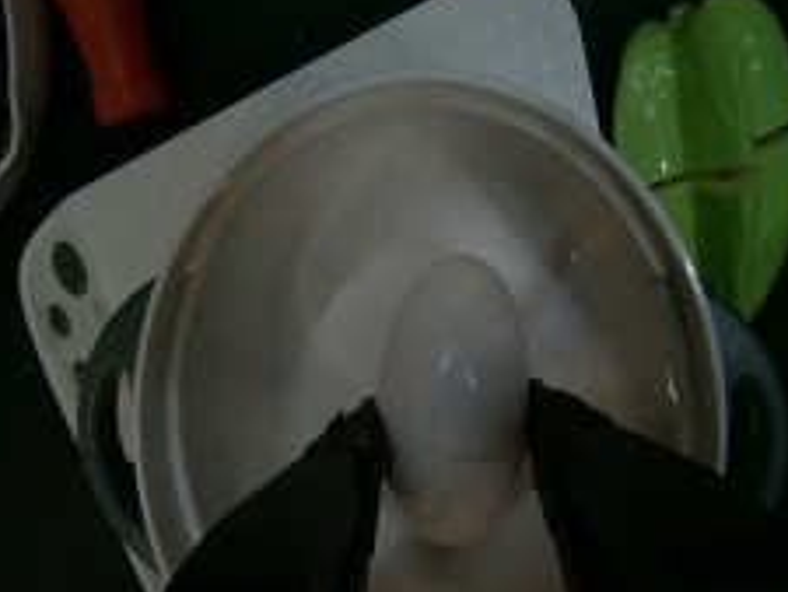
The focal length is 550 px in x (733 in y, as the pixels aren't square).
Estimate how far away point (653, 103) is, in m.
0.146
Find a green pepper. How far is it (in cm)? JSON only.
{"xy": [719, 117], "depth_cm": 13.9}
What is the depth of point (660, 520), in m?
0.083
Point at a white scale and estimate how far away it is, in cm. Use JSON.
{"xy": [544, 26], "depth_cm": 14.3}
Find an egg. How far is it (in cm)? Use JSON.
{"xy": [457, 397], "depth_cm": 12.2}
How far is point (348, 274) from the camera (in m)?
0.146
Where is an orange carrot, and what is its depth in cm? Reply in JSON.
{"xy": [89, 12], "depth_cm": 14.4}
